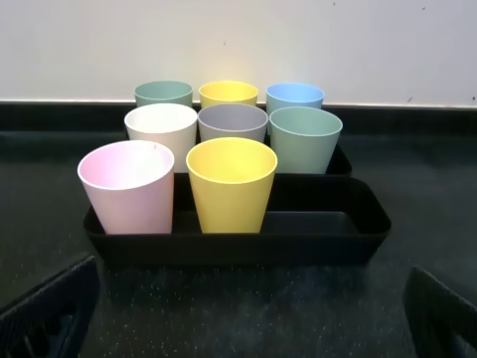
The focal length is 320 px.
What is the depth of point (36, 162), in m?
0.451
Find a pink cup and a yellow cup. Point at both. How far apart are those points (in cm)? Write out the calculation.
Pink cup: at (125, 170), depth ≈ 29.6 cm
Yellow cup: at (232, 163), depth ≈ 31.1 cm
Difference in the image plane ≈ 9.8 cm
Depth difference = 31.1 − 29.6 = 1.5 cm
Distance = √(difference in the image plane² + depth difference²) = √(9.8² + 1.5²) = 9.9 cm
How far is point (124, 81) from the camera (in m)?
0.500
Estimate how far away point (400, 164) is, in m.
0.461
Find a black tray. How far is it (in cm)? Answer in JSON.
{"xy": [337, 209], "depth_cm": 35.9}
